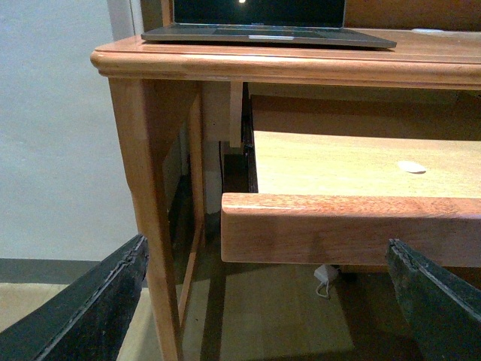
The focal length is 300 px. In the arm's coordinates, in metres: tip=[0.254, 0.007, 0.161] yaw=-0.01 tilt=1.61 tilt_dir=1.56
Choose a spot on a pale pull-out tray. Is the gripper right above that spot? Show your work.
Pale pull-out tray: pixel (310, 180)
Spot straight below the gripper: (256, 350)
Gap right in the image ~ 0.052 m
Gap up in the image ~ 0.142 m
Image right, in the arm's axes = (cos(yaw), sin(yaw)) = (cos(-0.01), sin(-0.01)) = (1.000, -0.010)
Image up, in the arm's axes = (-sin(yaw), cos(yaw)) = (0.010, 1.000)
Move = gap right * image right + gap up * image up = 0.052 * (1.000, -0.010) + 0.142 * (0.010, 1.000) = (0.053, 0.141) m
Target = tip + move = (0.254, 0.007) + (0.053, 0.141) = (0.307, 0.148) m
Length of the move = sqrt(0.053**2 + 0.141**2) = 0.151 m
Lined up (within 0.02 m)? 0.151 >= 0.02, so no
